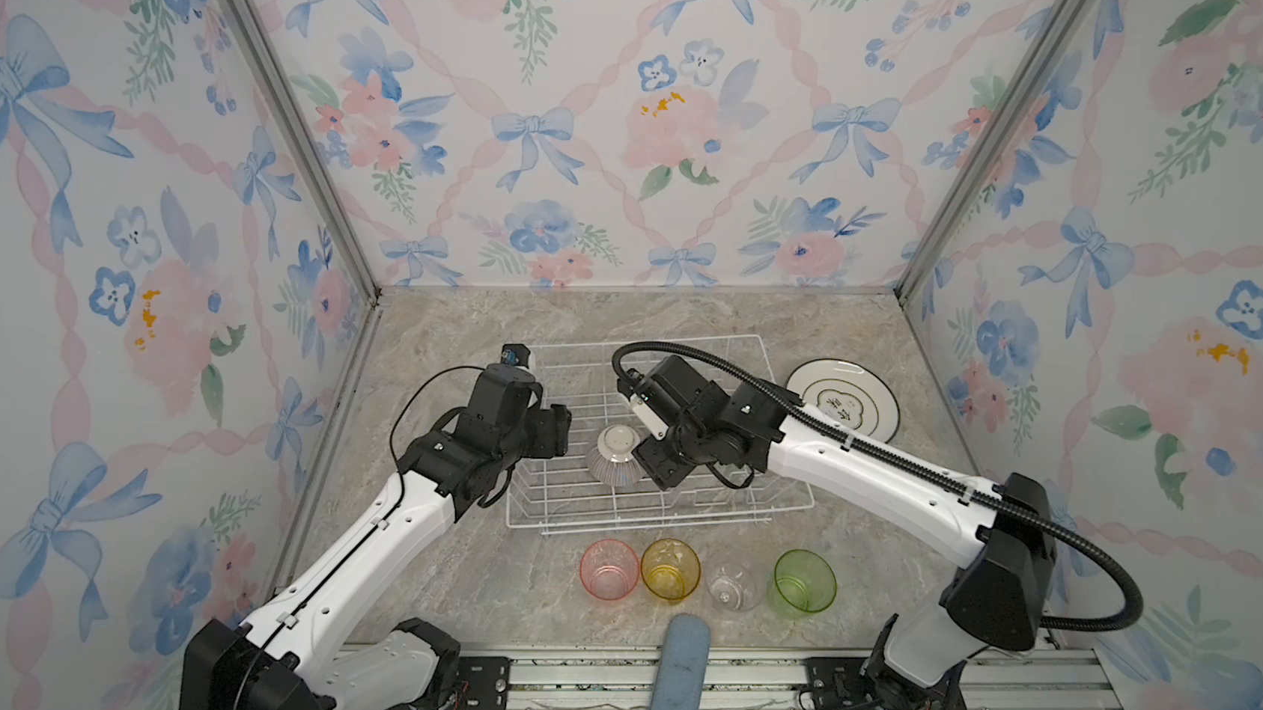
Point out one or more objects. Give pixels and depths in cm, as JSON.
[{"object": "clear glass cup", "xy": [737, 584], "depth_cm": 83.4}, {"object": "green translucent cup", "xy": [803, 583], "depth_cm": 83.7}, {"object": "pink translucent cup", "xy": [609, 568], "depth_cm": 85.3}, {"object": "yellow translucent cup", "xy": [670, 567], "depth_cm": 84.9}, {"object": "aluminium front rail frame", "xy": [430, 696], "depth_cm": 66.1}]
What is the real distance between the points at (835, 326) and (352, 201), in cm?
100.9
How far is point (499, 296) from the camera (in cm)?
122.3
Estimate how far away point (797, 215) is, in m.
1.12
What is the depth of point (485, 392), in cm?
59.5
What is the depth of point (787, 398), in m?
0.54
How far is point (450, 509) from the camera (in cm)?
53.1
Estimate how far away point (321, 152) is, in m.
1.01
